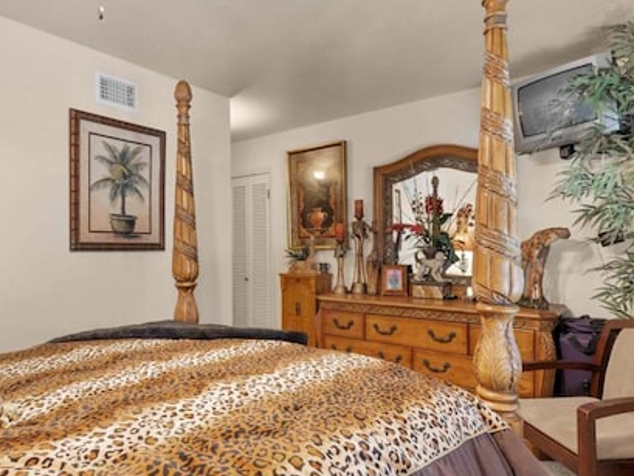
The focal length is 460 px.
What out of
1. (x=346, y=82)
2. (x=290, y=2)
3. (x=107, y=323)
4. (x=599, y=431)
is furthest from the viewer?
(x=346, y=82)

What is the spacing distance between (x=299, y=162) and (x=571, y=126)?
2.32 meters

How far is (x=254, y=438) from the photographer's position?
867 mm

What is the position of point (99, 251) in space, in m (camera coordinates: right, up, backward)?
(-1.41, -0.09, -2.83)

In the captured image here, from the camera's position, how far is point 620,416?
2.13 metres

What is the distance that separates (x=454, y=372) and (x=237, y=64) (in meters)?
2.46

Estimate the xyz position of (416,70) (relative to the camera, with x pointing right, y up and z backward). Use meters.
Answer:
(0.66, 1.13, -3.25)

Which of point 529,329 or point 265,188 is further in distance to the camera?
point 265,188

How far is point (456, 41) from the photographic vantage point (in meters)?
2.83

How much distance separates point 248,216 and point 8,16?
2.94 metres

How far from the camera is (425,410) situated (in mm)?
1147

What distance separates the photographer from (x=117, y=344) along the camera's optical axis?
5.45 feet

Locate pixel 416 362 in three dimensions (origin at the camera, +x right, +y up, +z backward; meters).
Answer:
(0.65, -0.84, -3.14)

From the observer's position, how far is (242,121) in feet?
14.3

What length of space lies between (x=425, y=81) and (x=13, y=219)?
9.39 feet

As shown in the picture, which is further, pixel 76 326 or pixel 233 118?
pixel 233 118

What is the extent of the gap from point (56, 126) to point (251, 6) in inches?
52.7

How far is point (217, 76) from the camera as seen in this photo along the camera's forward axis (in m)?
3.29

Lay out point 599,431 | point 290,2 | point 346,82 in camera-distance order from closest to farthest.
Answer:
point 599,431 → point 290,2 → point 346,82

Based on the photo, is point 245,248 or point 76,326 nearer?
point 76,326

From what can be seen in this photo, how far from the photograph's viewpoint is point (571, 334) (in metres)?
2.72

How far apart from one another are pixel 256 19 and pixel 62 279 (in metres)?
1.88

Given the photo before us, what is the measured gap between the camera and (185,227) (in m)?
2.50
